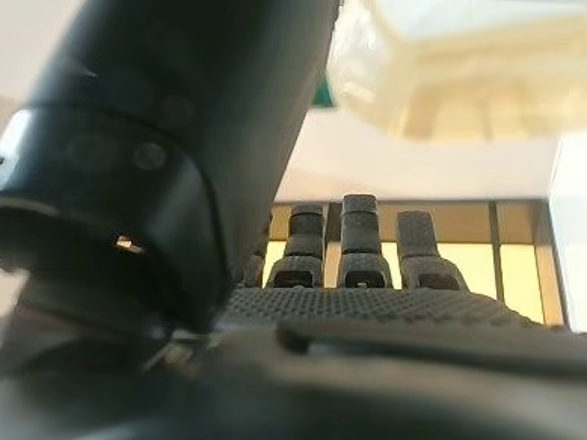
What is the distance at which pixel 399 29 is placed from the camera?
0.410 feet

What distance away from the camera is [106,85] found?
5.3cm

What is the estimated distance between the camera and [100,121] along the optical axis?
5.2 cm

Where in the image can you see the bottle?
(569, 18)

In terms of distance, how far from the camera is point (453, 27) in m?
0.119

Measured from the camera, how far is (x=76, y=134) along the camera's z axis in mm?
52

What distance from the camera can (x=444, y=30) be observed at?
0.121 metres
